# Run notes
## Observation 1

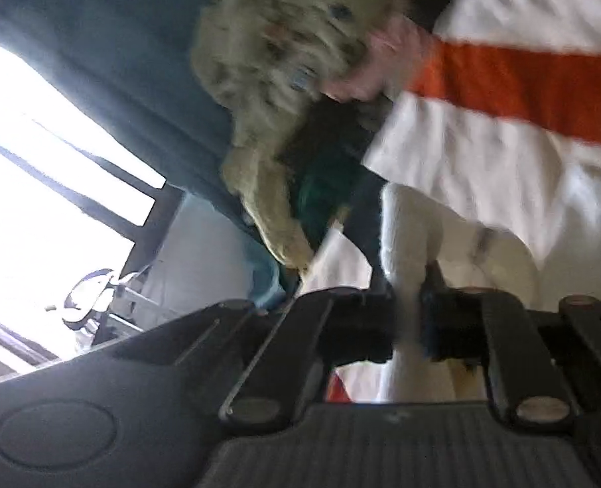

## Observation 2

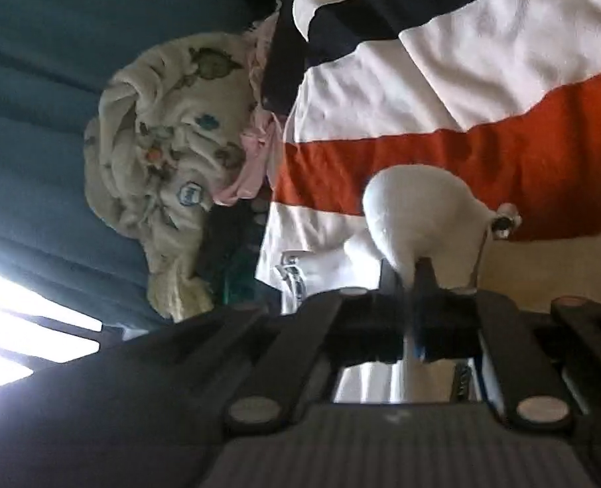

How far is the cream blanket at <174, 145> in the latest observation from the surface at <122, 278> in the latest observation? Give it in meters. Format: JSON {"result_m": 0.54}
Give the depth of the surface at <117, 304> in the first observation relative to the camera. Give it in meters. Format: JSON {"result_m": 1.69}
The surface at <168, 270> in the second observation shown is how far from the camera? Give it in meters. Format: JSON {"result_m": 1.54}
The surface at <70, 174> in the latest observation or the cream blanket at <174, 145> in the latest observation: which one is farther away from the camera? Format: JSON {"result": "surface at <70, 174> in the latest observation"}
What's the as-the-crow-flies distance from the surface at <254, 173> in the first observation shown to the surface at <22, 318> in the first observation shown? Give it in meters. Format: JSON {"result_m": 1.30}
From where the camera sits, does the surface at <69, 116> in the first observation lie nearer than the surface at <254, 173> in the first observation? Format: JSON {"result": false}
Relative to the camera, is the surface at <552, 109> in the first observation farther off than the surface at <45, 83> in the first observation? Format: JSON {"result": false}
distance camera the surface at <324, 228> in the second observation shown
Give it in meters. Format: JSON {"result_m": 0.56}
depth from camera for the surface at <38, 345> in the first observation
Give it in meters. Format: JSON {"result_m": 1.88}
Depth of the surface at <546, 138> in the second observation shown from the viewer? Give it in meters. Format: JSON {"result_m": 0.26}
